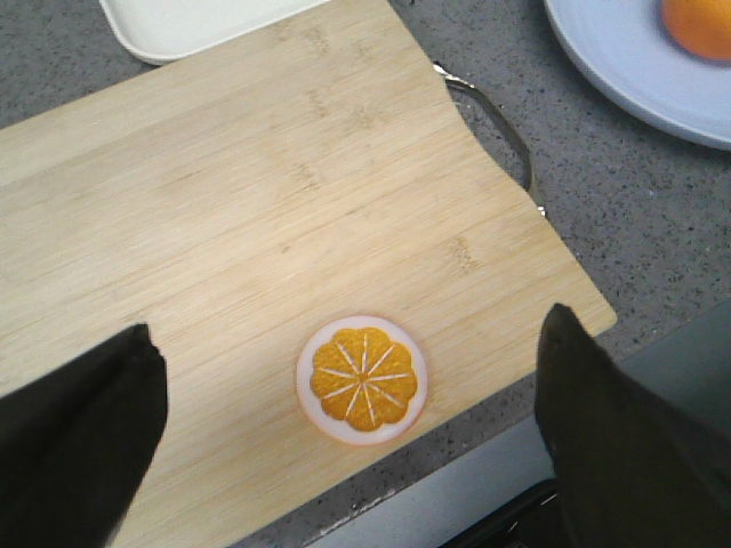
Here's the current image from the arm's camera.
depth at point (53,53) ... 337 millimeters
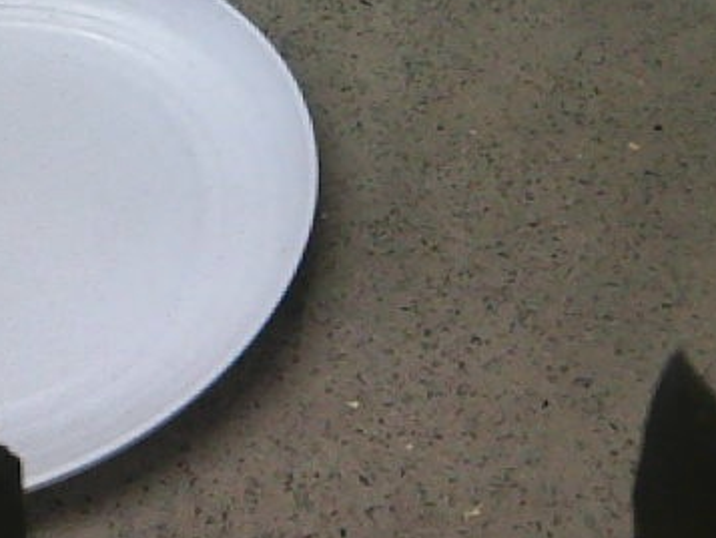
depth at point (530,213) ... 346 millimeters
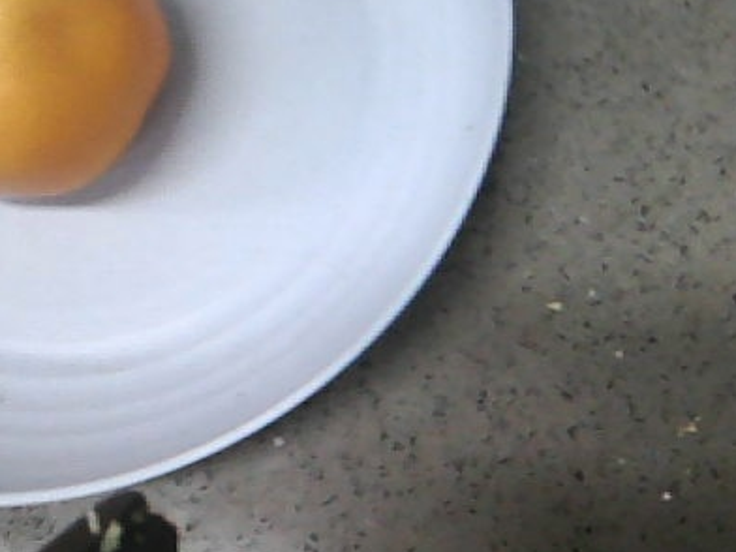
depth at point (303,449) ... 234 millimeters
